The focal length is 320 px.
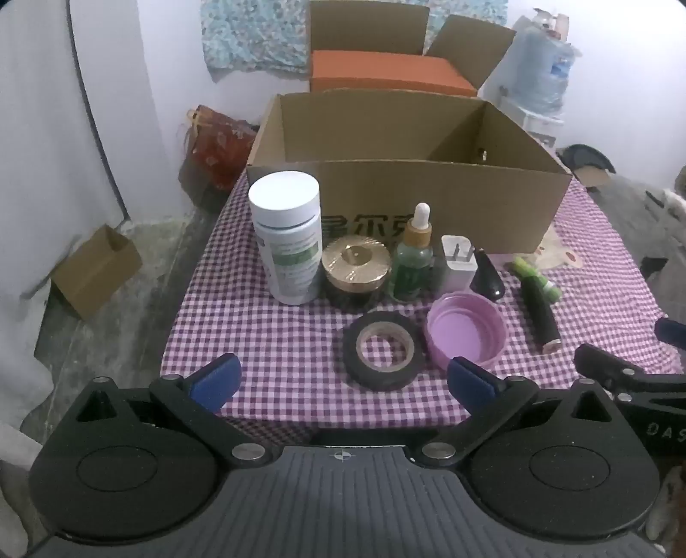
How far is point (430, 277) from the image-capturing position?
0.894ft

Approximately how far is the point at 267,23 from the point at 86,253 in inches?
45.51

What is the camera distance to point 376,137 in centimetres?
42.4

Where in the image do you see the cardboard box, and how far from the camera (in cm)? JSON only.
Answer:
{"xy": [429, 193], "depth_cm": 26.0}

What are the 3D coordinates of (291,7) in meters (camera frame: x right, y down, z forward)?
(-0.219, -1.137, 0.956)

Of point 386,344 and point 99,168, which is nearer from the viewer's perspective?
point 386,344

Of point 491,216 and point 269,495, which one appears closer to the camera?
point 269,495

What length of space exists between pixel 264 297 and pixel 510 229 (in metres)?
0.25

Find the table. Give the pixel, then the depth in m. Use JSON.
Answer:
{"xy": [275, 344], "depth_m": 0.255}

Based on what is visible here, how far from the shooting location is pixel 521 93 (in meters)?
1.15

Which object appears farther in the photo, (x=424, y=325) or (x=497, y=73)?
(x=497, y=73)

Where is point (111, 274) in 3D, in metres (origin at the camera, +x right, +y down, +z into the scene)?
(-0.741, -0.025, 0.827)

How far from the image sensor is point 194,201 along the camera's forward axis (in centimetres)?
110.6

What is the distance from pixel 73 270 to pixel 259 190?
1029mm

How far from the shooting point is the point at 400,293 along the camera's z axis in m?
0.27

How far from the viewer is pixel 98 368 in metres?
0.68

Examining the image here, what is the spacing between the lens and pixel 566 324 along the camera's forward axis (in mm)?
267

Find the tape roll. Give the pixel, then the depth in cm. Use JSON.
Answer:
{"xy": [383, 350], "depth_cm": 24.9}

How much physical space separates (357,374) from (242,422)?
0.309 feet

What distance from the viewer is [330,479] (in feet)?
0.17
